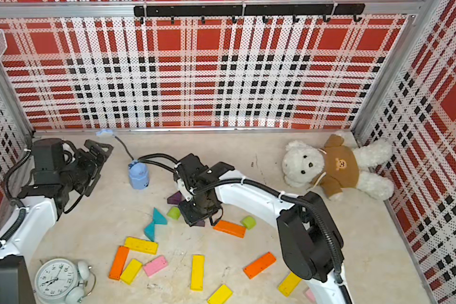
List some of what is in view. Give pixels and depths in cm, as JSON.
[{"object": "orange block", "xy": [254, 268], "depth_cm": 90.8}, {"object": "yellow block", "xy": [133, 267], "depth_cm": 90.9}, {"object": "yellow block", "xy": [147, 247], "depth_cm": 94.2}, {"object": "white teddy bear brown hoodie", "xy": [305, 166], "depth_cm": 102.9}, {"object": "yellow upright block", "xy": [198, 282], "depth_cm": 88.2}, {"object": "white twin-bell alarm clock", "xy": [62, 284], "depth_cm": 84.7}]
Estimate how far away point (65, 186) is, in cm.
69.5
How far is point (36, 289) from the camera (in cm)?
83.3
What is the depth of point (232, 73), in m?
1.12
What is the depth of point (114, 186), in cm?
109.3
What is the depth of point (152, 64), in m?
1.08
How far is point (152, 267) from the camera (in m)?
0.91
